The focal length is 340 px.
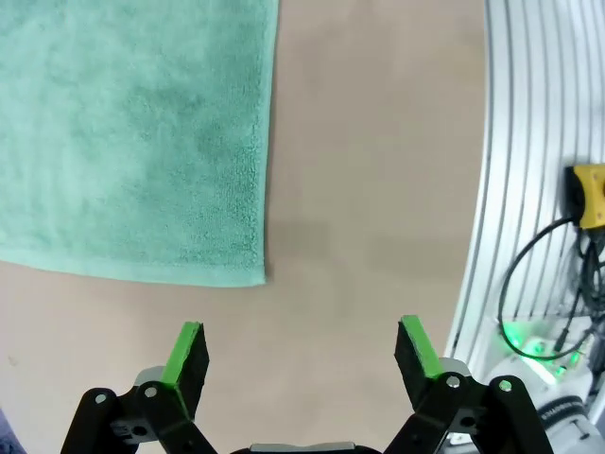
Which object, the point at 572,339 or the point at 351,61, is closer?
the point at 351,61

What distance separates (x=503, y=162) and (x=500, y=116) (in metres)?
0.06

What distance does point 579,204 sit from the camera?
1.118ft

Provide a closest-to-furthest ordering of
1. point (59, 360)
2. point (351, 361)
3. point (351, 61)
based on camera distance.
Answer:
point (351, 61), point (351, 361), point (59, 360)

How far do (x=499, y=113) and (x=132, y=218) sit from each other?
408 millimetres

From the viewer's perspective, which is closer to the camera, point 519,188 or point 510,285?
point 519,188

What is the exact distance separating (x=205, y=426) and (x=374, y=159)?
30.2 cm

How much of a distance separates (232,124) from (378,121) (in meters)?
0.10

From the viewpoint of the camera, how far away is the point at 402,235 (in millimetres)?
249

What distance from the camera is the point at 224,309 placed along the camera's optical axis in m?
0.27

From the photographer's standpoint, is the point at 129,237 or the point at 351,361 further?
the point at 351,361

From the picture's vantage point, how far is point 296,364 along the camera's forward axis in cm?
28.1

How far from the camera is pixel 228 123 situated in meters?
0.23

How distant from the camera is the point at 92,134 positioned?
23.7 centimetres

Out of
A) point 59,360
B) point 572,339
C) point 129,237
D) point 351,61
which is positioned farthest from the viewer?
point 572,339

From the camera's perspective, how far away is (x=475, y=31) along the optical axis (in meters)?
0.21

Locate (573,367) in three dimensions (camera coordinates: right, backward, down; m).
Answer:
(0.386, -0.350, 0.188)

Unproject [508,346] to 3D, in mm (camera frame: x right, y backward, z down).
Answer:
(299, -416, 162)

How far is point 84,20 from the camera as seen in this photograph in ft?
0.69

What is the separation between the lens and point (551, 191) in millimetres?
368

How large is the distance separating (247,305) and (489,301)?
33.0 centimetres

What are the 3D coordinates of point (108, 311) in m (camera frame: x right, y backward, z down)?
(-0.178, -0.277, 0.071)

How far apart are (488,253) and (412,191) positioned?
22.4 cm
